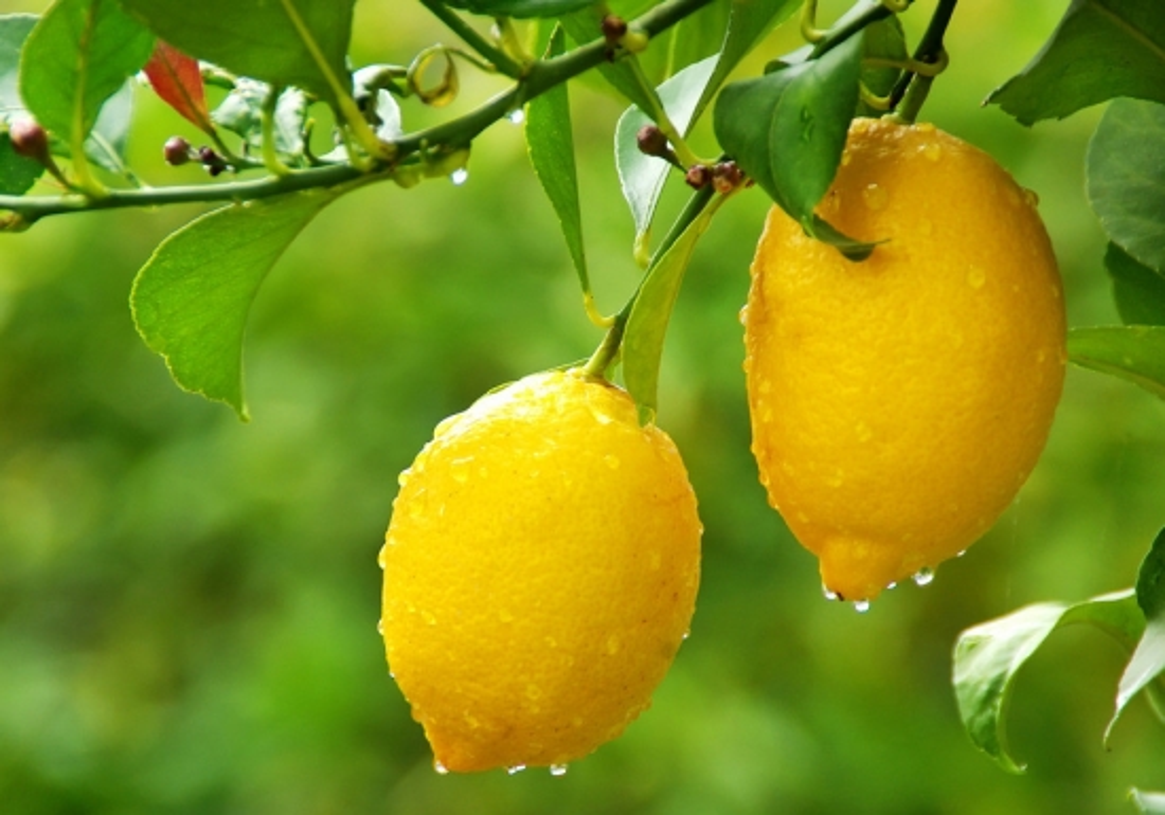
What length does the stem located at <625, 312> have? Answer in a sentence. In the real world, the longest dimension of the stem located at <625, 312> is about 4.3 centimetres.
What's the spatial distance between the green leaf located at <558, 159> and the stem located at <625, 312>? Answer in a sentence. From the green leaf located at <558, 159> to the stem located at <625, 312> it is 3.6 centimetres.
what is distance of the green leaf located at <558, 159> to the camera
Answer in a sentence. Along the camera's viewing axis, the green leaf located at <558, 159> is 46.1 centimetres out.
